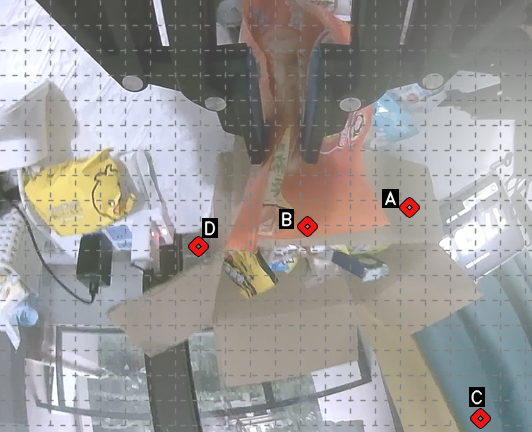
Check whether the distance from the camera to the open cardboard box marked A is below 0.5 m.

yes

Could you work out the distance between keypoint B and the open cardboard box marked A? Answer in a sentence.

From keypoint B to the open cardboard box marked A it is 0.224 m.

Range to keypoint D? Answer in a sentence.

The camera sees keypoint D at a depth of 0.461 m.

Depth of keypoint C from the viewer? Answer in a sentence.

From the viewpoint of this photo, keypoint C is 0.275 m away.

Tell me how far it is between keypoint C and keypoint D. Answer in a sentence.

In the real scene, keypoint C and keypoint D are separated by 0.631 m, point to point.

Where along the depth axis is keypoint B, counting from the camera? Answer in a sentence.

Relative to the camera, keypoint B sits at a depth of 0.120 m.

